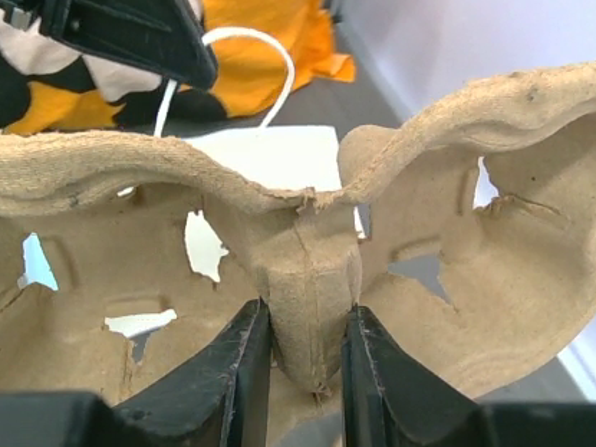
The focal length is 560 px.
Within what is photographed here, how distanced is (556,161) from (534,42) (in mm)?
538

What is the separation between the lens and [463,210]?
0.178m

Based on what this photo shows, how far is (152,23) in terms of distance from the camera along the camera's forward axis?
11.40 inches

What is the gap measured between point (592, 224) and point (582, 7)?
0.502 m

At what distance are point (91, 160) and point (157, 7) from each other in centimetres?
19.8

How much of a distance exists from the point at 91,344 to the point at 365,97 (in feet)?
2.454

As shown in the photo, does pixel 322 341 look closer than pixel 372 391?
No

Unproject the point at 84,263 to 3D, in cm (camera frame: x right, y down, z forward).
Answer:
(-6.1, 1.2, 16.2)

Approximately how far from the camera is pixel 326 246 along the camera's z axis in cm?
12.9

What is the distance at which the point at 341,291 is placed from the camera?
132 mm

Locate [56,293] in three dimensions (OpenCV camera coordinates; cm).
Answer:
(-7.1, 2.1, 16.7)

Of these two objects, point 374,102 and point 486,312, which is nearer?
point 486,312

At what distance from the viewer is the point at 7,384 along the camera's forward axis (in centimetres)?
15.8

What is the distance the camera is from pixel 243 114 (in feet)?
2.573

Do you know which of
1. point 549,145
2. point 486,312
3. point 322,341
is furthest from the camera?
point 486,312

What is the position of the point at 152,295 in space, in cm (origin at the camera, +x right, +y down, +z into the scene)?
(-4.4, 2.2, 17.4)

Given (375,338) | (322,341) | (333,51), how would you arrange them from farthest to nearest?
1. (333,51)
2. (322,341)
3. (375,338)

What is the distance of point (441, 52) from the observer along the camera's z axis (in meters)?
0.785

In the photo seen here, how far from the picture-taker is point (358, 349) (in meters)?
0.107

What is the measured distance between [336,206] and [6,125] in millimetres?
653

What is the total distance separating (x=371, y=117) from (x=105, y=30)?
1.967 feet

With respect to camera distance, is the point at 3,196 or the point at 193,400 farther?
the point at 3,196

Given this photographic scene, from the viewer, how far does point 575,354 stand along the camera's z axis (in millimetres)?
698
